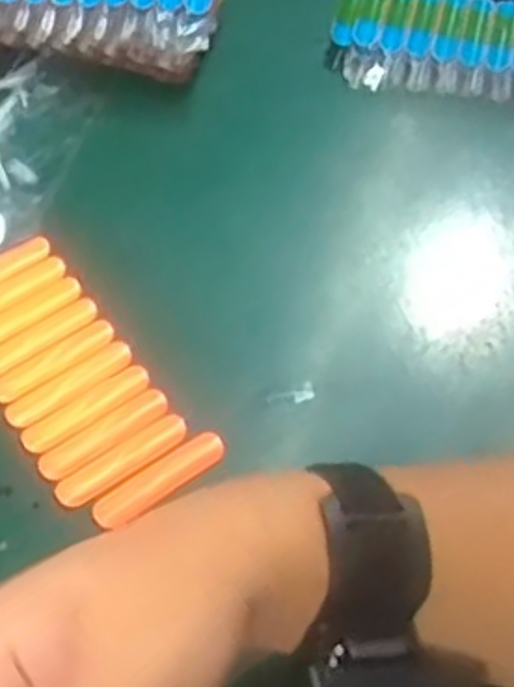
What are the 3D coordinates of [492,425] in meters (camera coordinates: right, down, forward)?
(0.111, 0.038, 0.498)

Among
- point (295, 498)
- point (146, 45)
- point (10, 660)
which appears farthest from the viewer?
point (146, 45)

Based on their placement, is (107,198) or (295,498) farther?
(107,198)

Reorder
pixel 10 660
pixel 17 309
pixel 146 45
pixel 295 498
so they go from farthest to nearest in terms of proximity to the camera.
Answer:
pixel 146 45 → pixel 17 309 → pixel 295 498 → pixel 10 660

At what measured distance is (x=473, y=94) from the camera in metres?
0.585

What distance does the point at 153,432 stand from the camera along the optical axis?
0.474 m

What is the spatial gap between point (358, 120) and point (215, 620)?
0.366 meters

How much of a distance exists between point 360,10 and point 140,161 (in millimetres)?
160

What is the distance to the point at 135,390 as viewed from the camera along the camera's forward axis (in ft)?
1.591

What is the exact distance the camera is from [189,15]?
566mm

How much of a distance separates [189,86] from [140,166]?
59 mm

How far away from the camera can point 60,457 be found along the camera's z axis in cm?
46.8

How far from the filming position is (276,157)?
1.987ft

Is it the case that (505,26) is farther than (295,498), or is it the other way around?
(505,26)

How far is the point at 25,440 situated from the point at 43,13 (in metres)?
0.249

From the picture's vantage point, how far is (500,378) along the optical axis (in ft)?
1.654

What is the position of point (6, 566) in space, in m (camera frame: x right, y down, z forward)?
(-0.105, 0.092, 0.445)

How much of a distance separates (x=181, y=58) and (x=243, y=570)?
0.345m

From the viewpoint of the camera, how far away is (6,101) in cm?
58.0

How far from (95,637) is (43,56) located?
38.3cm

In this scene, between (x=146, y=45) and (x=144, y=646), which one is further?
(x=146, y=45)

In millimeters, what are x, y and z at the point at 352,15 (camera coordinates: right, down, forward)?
(57, -196, 609)

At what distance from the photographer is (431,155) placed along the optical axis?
57.8 centimetres
